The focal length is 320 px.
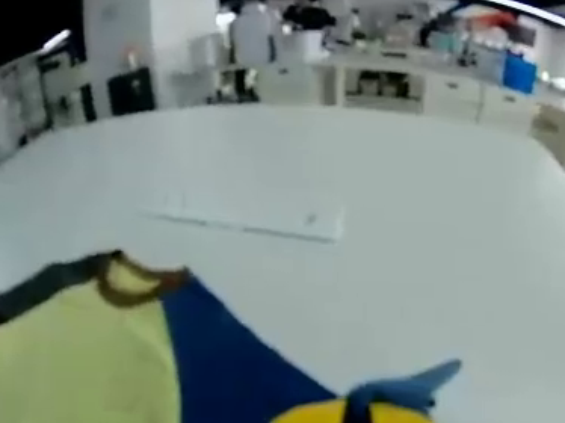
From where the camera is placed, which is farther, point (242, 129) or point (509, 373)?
point (242, 129)

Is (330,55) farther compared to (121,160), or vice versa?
(330,55)

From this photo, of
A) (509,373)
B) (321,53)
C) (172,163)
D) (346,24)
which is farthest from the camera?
(346,24)

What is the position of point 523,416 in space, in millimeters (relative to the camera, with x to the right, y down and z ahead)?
(169, 146, 145)

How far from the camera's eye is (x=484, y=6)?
12.611ft

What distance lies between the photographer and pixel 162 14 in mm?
2321

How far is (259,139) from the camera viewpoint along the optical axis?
2.166 ft

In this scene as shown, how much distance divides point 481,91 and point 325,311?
2.10 m

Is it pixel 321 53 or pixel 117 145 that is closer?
pixel 117 145

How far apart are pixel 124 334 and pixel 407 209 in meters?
0.36

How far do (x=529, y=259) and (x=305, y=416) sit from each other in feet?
1.09

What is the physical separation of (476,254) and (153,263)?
1.215 feet

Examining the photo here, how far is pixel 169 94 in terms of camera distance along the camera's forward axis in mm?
2638

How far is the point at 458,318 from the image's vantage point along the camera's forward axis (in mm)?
237

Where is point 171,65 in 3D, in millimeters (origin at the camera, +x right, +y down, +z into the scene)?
(-1059, -1334, 2582)

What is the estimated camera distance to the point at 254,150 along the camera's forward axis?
615mm

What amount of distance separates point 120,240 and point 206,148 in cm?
30.8

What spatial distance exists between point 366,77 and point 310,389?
457.0 centimetres

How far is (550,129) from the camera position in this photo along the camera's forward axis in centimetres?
200.1

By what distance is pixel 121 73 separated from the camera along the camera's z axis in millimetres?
2529

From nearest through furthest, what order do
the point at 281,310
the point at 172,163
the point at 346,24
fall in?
the point at 281,310 < the point at 172,163 < the point at 346,24

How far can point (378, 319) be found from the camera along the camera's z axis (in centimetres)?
25.2

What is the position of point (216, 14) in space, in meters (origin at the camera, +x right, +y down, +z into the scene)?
(-0.818, -2.147, 2.958)
